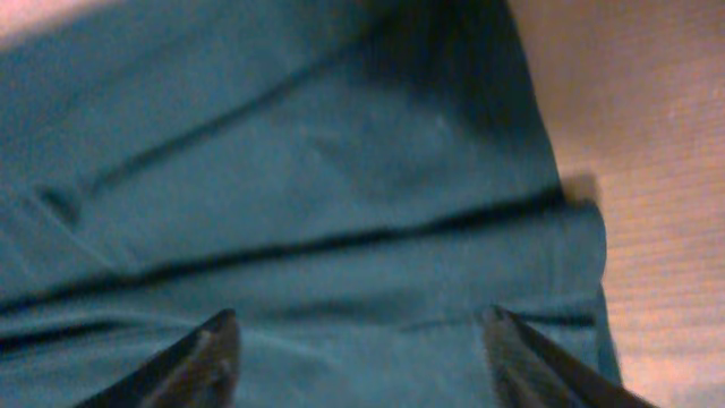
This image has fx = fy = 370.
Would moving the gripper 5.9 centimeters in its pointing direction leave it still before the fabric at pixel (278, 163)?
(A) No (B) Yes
(B) Yes
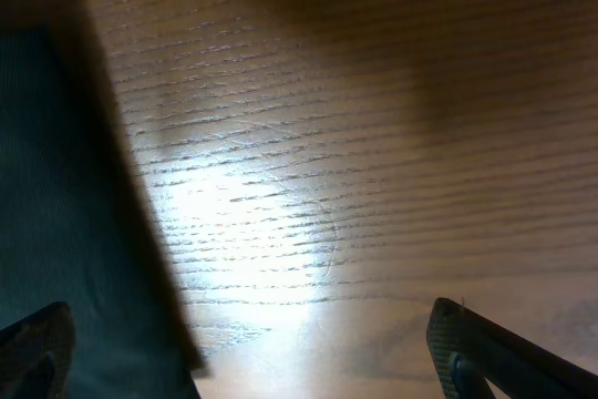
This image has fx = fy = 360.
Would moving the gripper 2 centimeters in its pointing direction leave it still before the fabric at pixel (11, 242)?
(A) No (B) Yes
(B) Yes
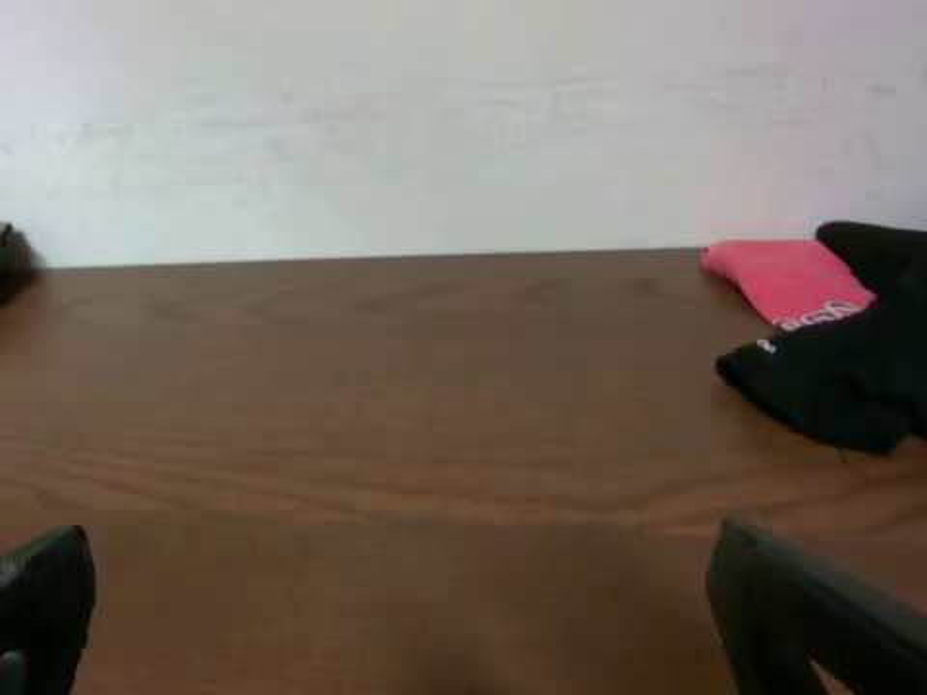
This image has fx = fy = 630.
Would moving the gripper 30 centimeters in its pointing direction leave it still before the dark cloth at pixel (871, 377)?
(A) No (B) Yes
(A) No
